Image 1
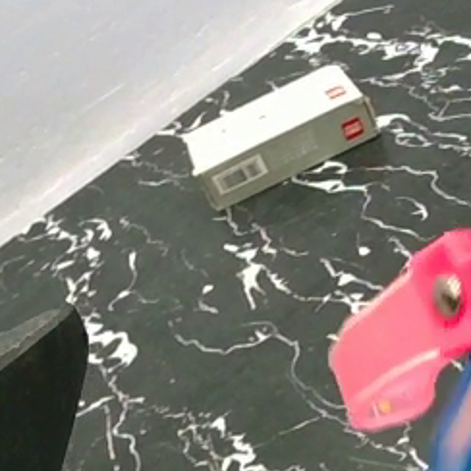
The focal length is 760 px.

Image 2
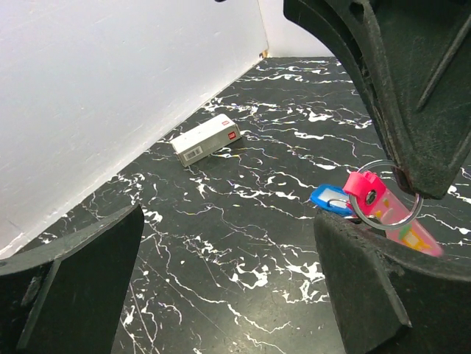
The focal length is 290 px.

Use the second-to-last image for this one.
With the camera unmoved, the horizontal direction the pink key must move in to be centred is left.
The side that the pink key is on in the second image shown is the right.
